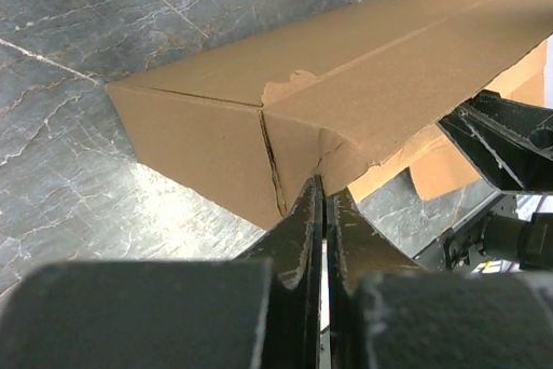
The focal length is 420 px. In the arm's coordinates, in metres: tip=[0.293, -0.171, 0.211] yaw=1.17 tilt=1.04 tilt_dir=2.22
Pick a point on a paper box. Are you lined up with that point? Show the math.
Paper box: at (326, 94)
Where the gripper would land if it went straight down: (275, 180)
Gap right in the image ≈ 0.005 m
Gap up in the image ≈ 0.034 m
Image right, in the arm's axes = (cos(yaw), sin(yaw)) = (cos(1.17), sin(1.17)) = (0.390, 0.921)
Image up, in the arm's axes = (-sin(yaw), cos(yaw)) = (-0.921, 0.390)
Move = gap right × image right + gap up × image up = 0.005 × (0.390, 0.921) + 0.034 × (-0.921, 0.390) = (-0.029, 0.018) m
Target = tip + move = (0.293, -0.171) + (-0.029, 0.018) = (0.264, -0.153) m
Length of the move = √((-0.029)² + 0.018²) = 0.034 m
Lined up (within 0.02 m)? 0.034 ≥ 0.02, so no
